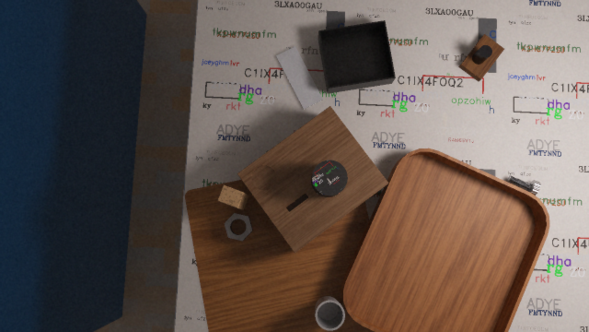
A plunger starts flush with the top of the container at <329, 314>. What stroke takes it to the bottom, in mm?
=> 63 millimetres
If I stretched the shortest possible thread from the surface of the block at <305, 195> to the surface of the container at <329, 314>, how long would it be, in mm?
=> 80 millimetres
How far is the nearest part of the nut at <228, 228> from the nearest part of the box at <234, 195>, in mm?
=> 8 millimetres
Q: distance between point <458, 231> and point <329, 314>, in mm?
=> 240 millimetres
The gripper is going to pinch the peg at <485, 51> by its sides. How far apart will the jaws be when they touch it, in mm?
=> 20 millimetres
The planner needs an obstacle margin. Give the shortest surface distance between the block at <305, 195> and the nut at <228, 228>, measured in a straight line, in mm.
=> 26 millimetres
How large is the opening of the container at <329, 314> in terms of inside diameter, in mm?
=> 37 millimetres
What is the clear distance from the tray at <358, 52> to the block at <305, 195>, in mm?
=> 37 millimetres
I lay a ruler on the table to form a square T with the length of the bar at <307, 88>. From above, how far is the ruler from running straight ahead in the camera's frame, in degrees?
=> 63 deg
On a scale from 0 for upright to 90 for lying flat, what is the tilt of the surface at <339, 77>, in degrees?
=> 90 deg
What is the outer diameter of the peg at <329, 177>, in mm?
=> 48 millimetres
